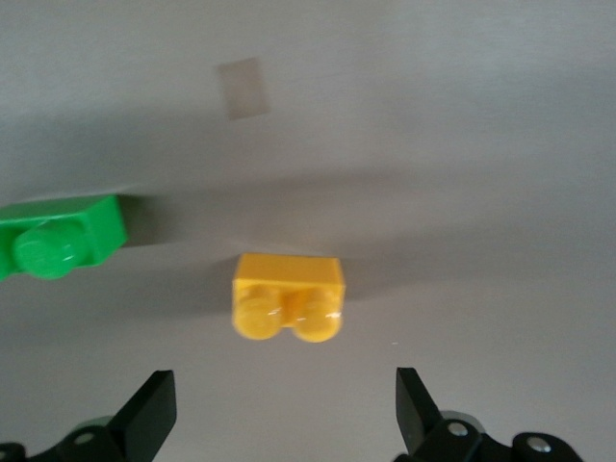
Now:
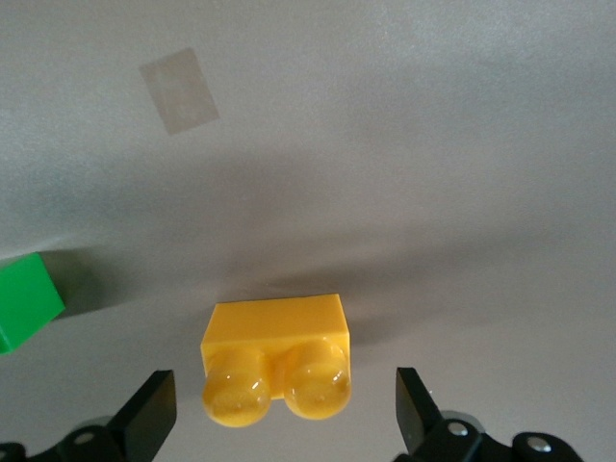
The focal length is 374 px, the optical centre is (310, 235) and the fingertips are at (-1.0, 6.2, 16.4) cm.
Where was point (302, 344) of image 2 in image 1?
[307, 288]
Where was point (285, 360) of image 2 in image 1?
[293, 298]
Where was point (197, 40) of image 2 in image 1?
[262, 53]
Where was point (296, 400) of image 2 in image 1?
[300, 326]
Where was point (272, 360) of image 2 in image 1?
[284, 296]
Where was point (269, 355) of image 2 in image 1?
[282, 293]
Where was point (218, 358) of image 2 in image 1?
[244, 290]
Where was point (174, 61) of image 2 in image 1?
[241, 65]
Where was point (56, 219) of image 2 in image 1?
[132, 171]
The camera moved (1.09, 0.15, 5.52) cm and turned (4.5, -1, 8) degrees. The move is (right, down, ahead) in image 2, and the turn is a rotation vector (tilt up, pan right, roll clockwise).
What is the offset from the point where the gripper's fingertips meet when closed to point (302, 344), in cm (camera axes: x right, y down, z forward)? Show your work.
Match in image 1: (307, 288)
Lens distortion: small
Corrected for the turn = (307, 288) rotated by (-4.5, 1, -8) degrees = (323, 318)
Parallax in y = 318 − 344 = -26 px
Pixels from centre = 318 − 235 = 83 px
Depth = (focal length × move down − pixels from centre × move ahead) / parallax = (374 × 0.15 − 83 × 5.52) / (-26) = (56.1 − 458.16) / (-26) = -402.06 / (-26) = 15.5 cm
Right of the camera = (x − centre x) × depth / focal length = (302 − 310) × 15.5 / 374 = -0.3 cm
Down from the camera = (y − centre y) × depth / focal length = (344 − 235) × 15.5 / 374 = 4.5 cm
From the fingertips = (right, down, depth) − fingertips = (-0.3, 4.5, 15.5) − (-1.0, 6.2, 16.4) = (0.7, -1.7, -0.9) cm
Between the fingers? maybe
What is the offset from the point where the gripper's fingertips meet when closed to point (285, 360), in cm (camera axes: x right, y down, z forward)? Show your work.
Match in image 1: (293, 298)
Lens distortion: small
Corrected for the turn = (293, 298) rotated by (-4.5, 1, -8) degrees = (310, 330)
Parallax in y = 330 − 360 = -30 px
Pixels from centre = 330 − 235 = 95 px
Depth = (focal length × move down − pixels from centre × move ahead) / parallax = (374 × 0.15 − 95 × 5.52) / (-30) = (56.1 − 524.4) / (-30) = -468.3 / (-30) = 15.6 cm
Right of the camera = (x − centre x) × depth / focal length = (285 − 310) × 15.6 / 374 = -1.0 cm
Down from the camera = (y − centre y) × depth / focal length = (360 − 235) × 15.6 / 374 = 5.2 cm
From the fingertips = (right, down, depth) − fingertips = (-1.0, 5.2, 15.6) − (-1.0, 6.2, 16.4) = (0.0, -1.0, -0.8) cm
Between the fingers? maybe
